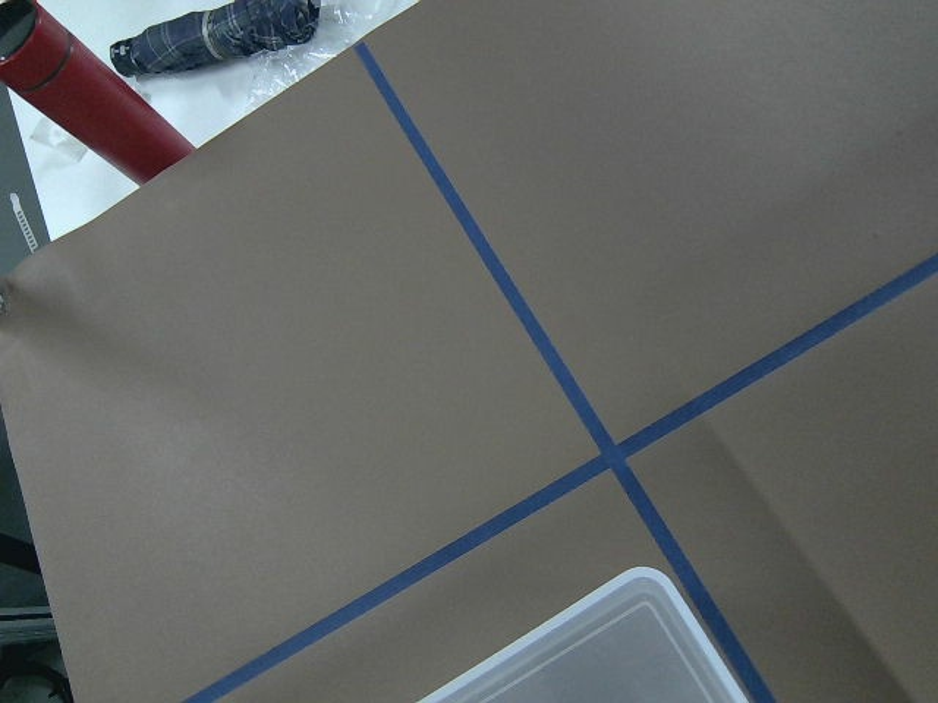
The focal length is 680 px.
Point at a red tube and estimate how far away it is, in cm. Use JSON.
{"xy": [53, 69], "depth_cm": 50.7}
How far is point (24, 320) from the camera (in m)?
0.575
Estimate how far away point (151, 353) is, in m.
0.531
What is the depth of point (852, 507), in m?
0.374
